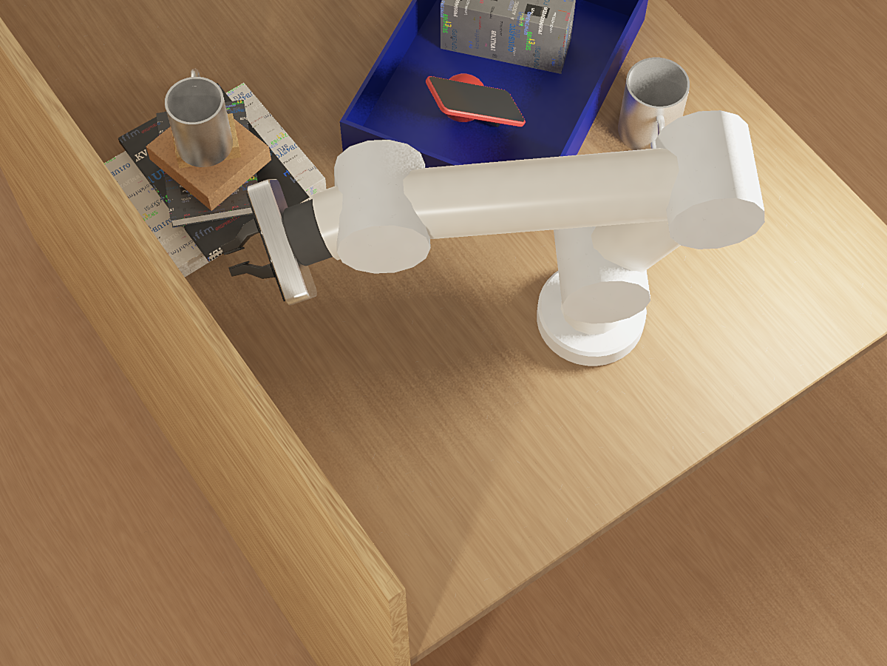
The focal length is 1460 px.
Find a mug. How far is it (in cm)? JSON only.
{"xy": [652, 90], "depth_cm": 206.0}
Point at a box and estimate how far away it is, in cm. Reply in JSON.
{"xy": [509, 30], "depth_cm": 206.0}
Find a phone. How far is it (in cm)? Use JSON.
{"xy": [474, 101], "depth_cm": 197.6}
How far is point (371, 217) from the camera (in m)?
1.642
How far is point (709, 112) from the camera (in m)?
1.632
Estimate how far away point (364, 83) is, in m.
2.018
